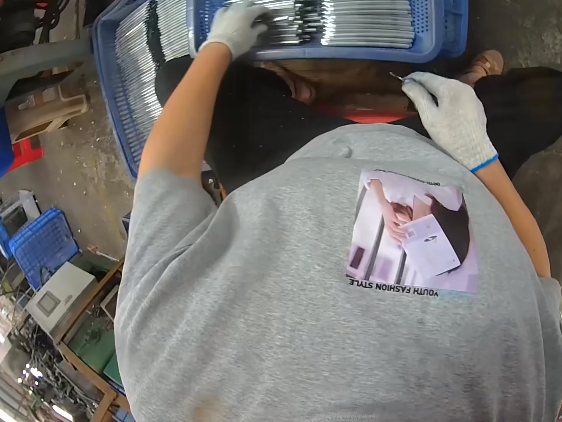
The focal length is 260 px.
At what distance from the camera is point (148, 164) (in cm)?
27.0

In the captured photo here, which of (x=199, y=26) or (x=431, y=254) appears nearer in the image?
(x=431, y=254)

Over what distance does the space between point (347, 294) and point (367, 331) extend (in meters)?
0.03

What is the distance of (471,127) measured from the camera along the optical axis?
0.20 metres

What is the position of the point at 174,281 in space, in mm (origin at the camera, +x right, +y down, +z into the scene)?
(-77, 50, 170)

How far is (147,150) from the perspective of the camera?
0.28 meters

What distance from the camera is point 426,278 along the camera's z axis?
150mm

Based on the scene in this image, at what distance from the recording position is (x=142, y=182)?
9.97 inches

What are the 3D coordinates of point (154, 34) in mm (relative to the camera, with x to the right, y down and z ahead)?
(-406, -526, 589)

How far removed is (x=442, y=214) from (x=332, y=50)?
30.6cm

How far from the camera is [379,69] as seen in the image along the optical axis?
2.097 feet

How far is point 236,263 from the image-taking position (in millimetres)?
171

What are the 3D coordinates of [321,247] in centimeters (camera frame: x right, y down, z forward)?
(2.7, 2.5, 17.7)

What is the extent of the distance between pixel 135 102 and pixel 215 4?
1.587ft

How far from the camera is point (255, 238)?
180 mm

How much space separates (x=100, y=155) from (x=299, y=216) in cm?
140.5

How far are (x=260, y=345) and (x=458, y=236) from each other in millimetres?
152

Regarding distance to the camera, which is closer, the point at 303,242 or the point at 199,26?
the point at 303,242

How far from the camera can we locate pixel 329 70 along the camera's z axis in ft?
2.20

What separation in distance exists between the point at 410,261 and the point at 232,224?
0.14 m
